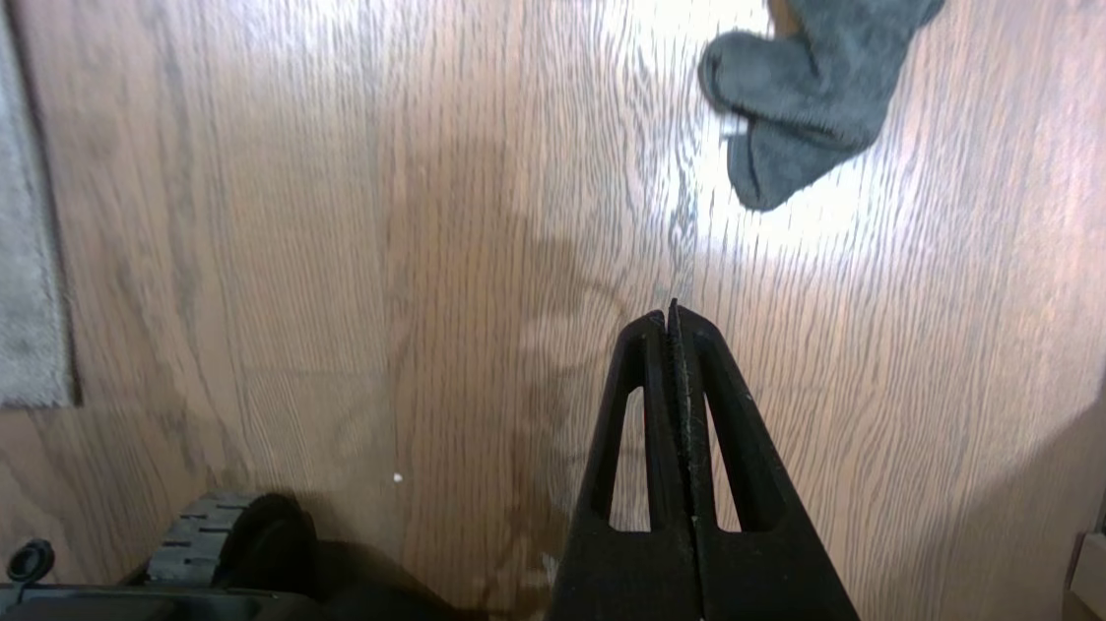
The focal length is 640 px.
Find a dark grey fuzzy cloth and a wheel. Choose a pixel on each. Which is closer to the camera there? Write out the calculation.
Dark grey fuzzy cloth: at (809, 82), depth ≈ 43.5 cm
Wheel: at (240, 539), depth ≈ 48.3 cm
Comparison: 43.5 < 48.3
Closer: dark grey fuzzy cloth
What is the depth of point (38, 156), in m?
0.50
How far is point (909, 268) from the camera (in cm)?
51.3
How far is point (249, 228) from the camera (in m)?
0.52
